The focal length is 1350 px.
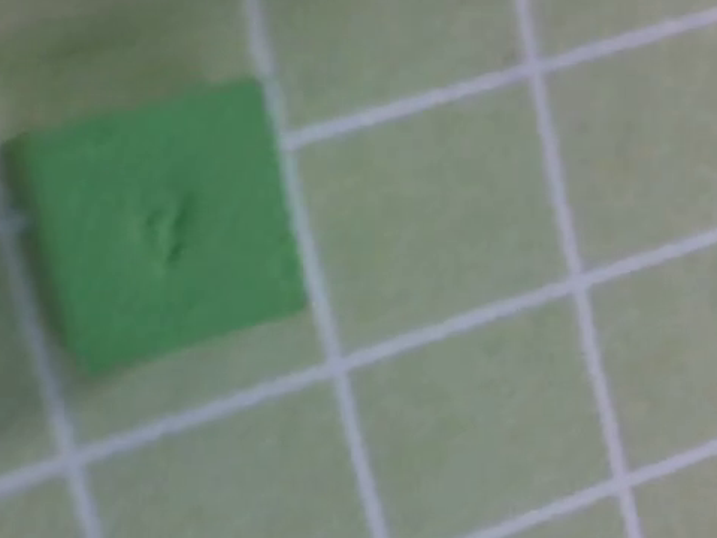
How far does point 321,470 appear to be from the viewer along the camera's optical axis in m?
0.234

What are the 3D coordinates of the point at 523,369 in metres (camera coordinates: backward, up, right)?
(-0.244, -0.018, 0.030)

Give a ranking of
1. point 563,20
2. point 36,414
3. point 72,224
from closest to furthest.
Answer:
point 72,224 → point 36,414 → point 563,20

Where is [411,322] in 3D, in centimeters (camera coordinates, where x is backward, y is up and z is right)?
(-23.7, -0.9, 0.9)

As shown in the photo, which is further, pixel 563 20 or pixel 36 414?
pixel 563 20

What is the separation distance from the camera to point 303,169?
22.9 centimetres

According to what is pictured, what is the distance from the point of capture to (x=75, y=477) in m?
0.221

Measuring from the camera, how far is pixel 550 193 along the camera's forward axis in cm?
24.3

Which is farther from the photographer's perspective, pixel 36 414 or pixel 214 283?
pixel 36 414

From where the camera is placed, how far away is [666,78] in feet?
0.815

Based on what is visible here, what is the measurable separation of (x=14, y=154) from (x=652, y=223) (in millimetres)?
115

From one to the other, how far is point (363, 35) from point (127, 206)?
6.2 cm

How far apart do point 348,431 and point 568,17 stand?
0.272ft

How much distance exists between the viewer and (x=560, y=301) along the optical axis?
245mm

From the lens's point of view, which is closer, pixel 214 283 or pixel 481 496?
pixel 214 283

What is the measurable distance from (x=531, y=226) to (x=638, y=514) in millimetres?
59

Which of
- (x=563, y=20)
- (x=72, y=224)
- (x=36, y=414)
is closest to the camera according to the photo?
(x=72, y=224)

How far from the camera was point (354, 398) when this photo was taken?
235 millimetres

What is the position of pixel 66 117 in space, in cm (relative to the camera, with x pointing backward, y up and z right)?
(-21.6, 2.4, -4.7)

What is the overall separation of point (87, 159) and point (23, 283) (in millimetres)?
39

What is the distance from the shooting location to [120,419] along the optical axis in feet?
0.730

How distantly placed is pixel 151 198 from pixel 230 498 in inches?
2.55

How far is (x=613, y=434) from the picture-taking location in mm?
250
